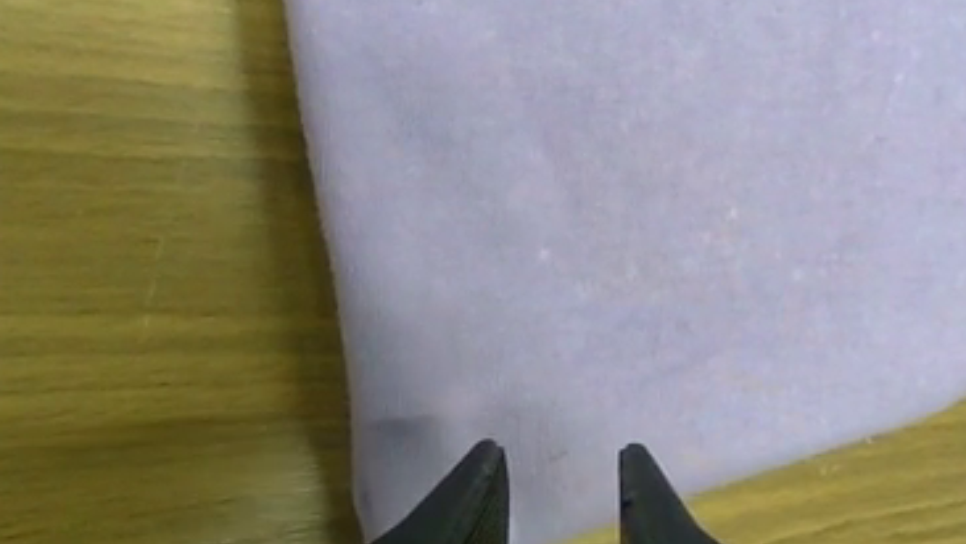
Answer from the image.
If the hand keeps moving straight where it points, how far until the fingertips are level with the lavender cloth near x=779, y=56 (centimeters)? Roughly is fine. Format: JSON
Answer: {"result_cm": 8}
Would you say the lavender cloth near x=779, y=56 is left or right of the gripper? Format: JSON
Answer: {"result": "right"}
